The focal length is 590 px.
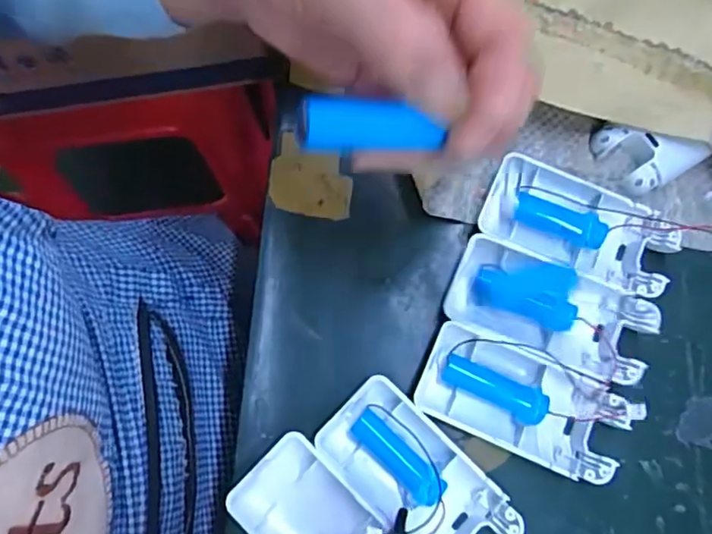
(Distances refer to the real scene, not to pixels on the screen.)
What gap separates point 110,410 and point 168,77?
0.37 meters

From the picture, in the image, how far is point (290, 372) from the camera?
28.3 centimetres

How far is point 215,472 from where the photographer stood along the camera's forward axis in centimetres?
37.3

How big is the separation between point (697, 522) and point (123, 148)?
662 millimetres

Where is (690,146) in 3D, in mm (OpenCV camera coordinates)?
(166, -60, 293)

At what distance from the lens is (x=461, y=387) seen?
0.901 feet

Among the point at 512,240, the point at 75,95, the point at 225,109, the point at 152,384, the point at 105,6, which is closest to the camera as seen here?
the point at 105,6

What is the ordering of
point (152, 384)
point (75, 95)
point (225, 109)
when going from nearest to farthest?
1. point (152, 384)
2. point (75, 95)
3. point (225, 109)

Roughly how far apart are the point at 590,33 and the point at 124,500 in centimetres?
32.1

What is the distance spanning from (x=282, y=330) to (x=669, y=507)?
0.20 metres

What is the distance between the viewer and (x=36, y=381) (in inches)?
8.02

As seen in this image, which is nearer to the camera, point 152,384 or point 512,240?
point 512,240

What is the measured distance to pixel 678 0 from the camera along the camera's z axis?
27.6cm

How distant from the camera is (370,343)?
11.28 inches

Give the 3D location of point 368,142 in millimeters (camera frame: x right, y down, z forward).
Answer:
(4, -40, 188)

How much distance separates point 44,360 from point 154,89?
0.43 meters

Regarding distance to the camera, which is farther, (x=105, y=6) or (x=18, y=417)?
(x=105, y=6)

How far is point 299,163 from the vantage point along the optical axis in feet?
0.99

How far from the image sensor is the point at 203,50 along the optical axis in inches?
20.96

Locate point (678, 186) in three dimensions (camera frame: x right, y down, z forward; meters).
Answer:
(0.167, -0.042, 0.305)

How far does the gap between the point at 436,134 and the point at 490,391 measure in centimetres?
13.3

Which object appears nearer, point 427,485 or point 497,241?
point 427,485

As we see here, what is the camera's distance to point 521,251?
0.929 feet
